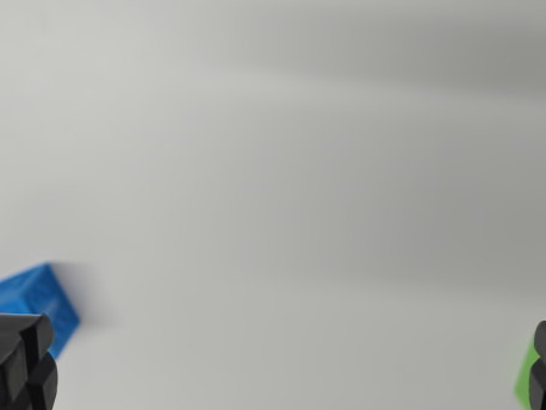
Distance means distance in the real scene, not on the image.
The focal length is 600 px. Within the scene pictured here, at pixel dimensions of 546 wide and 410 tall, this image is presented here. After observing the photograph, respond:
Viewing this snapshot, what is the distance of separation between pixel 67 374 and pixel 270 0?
31.6 cm

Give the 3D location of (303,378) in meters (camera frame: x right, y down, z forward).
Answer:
(0.024, 0.135, 0.480)

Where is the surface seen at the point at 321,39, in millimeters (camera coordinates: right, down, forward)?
(33, -112, 403)

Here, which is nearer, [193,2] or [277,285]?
[193,2]

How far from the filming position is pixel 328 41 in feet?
1.32

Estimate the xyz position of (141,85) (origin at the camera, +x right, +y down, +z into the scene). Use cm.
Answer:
(-8.9, -8.1, 41.2)

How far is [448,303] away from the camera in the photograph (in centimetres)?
46.2

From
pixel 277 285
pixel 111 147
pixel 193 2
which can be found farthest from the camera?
pixel 277 285

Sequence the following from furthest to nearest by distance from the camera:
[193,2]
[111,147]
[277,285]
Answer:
[277,285] > [111,147] > [193,2]

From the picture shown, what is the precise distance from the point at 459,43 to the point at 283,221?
176 mm

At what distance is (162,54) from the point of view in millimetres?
406

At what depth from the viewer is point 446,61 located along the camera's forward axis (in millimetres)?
407

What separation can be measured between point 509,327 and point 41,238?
1.172 ft

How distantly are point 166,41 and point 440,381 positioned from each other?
0.33 metres

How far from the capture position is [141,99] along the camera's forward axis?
415 millimetres

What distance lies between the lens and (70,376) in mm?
478

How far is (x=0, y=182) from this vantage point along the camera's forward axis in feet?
1.42

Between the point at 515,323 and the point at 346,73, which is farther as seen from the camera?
the point at 515,323

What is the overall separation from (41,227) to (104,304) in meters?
0.07

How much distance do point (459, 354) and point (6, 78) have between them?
38.7 cm

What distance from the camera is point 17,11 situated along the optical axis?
399 mm

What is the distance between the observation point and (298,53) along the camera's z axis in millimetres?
405
